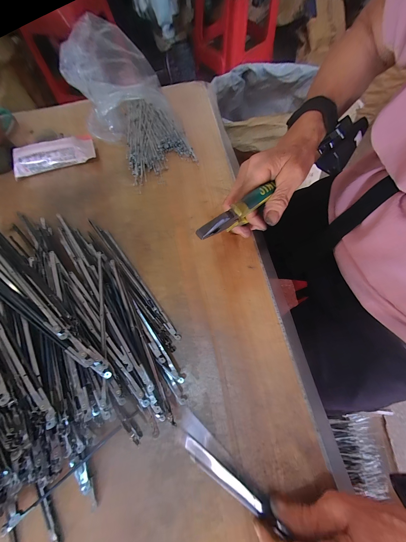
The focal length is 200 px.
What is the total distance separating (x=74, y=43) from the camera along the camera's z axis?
0.28 meters

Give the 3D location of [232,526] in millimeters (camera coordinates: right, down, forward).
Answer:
(28, 243, 188)

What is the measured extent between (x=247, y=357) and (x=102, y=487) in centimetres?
19.9

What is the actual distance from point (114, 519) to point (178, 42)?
7.272 feet

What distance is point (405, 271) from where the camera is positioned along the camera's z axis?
0.23 m

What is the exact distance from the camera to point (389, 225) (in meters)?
0.24

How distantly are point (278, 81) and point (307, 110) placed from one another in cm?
46.1

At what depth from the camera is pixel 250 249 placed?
0.912ft

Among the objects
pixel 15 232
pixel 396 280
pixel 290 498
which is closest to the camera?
pixel 290 498

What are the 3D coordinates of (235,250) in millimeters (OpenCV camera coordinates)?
(45, -29, 278)

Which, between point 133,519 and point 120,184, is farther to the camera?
point 120,184

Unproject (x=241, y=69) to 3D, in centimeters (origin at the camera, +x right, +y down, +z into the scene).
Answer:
(11.0, -58.4, 57.3)

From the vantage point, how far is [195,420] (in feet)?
0.71

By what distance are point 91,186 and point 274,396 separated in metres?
0.39

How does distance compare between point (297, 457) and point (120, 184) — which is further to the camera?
point (120, 184)

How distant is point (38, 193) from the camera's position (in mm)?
324

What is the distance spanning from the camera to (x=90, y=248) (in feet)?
0.92

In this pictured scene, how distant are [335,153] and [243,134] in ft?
0.85

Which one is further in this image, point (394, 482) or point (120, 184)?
point (120, 184)

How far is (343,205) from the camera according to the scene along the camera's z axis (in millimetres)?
300

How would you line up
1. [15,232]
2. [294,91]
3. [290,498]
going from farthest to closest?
1. [294,91]
2. [15,232]
3. [290,498]

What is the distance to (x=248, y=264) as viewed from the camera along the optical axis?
0.890ft

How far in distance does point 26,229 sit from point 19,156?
12.5 centimetres
